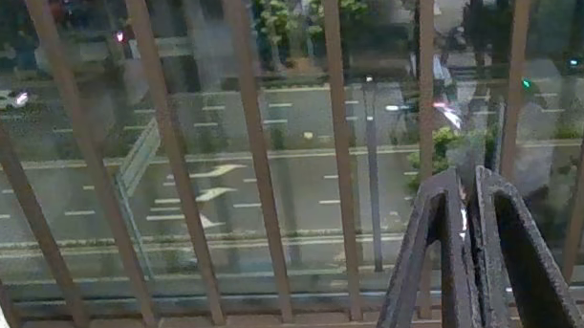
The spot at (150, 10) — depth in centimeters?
85.9 centimeters

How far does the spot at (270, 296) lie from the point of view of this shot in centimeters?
113.0 centimeters

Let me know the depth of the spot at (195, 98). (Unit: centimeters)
92.4 centimeters

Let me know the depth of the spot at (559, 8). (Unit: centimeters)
78.7 centimeters

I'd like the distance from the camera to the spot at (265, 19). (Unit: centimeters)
84.4 centimeters

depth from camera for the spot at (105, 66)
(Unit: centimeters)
91.3 centimeters

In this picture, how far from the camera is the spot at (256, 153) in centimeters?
96.3 centimeters

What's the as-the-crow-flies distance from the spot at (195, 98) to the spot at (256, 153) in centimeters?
11.6 centimeters

